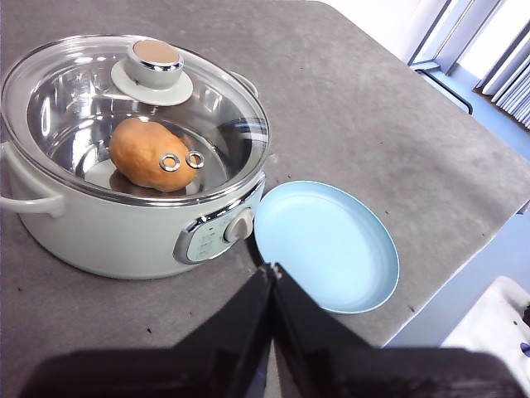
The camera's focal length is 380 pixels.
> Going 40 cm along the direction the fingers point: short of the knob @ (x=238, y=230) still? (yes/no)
No
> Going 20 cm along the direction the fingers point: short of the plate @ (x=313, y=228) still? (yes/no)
Yes
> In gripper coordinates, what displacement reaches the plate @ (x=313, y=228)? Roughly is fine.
It's 6 cm to the right, 14 cm down and 35 cm forward in the gripper's frame.
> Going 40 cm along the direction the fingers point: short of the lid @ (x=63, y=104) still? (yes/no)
No
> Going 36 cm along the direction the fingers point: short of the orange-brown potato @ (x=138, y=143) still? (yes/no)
No
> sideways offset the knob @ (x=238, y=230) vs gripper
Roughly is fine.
Around 3 cm to the left.
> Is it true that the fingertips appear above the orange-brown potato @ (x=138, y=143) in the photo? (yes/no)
No.
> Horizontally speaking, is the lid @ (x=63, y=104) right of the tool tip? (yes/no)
No
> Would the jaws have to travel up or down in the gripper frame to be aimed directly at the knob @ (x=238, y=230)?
In the end effector's frame, pointing straight at the knob @ (x=238, y=230) requires the gripper to move down.
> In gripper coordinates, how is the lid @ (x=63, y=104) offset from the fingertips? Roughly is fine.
Using the gripper's own axes, the move from the fingertips to the lid @ (x=63, y=104) is 21 cm to the left, 3 cm up and 27 cm forward.
